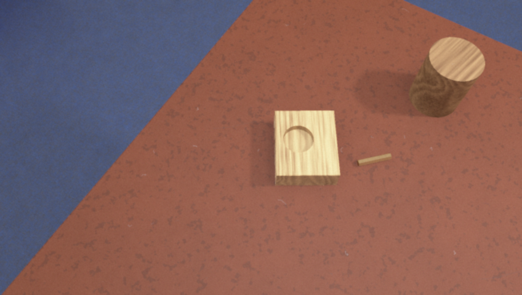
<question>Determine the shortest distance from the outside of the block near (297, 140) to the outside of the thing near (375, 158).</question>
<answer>2.2 cm</answer>
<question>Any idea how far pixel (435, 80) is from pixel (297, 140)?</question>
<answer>14.3 cm</answer>
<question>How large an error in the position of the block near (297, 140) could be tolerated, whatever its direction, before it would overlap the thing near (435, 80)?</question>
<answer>9.2 cm</answer>
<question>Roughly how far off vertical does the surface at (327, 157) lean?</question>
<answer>90°</answer>
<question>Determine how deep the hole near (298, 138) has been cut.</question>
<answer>0.8 cm</answer>
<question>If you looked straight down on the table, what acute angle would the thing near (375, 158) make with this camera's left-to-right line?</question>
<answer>13°</answer>
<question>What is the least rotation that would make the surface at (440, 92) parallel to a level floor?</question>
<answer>90°</answer>
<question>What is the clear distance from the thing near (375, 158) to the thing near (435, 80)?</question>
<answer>6.4 cm</answer>
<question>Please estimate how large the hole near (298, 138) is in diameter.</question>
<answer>3.0 cm</answer>
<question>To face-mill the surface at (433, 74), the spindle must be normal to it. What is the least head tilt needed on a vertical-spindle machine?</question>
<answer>90°</answer>
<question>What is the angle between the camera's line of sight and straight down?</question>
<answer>27°</answer>
